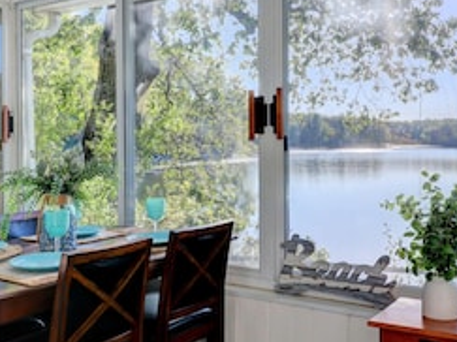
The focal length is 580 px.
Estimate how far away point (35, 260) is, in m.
2.23
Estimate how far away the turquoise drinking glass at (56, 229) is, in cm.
240.4
